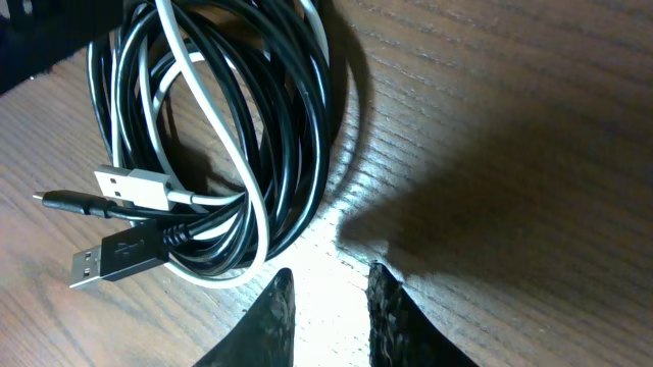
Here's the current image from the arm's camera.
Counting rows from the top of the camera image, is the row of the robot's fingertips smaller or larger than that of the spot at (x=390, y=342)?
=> smaller
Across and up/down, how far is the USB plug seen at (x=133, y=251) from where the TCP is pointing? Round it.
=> 0.06 metres to the left; 0.01 metres up
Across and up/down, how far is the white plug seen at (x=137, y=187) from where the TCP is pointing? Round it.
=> 0.06 metres to the left; 0.02 metres up
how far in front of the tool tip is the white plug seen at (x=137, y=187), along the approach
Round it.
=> 0.03 metres
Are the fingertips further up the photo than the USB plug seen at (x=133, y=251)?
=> no
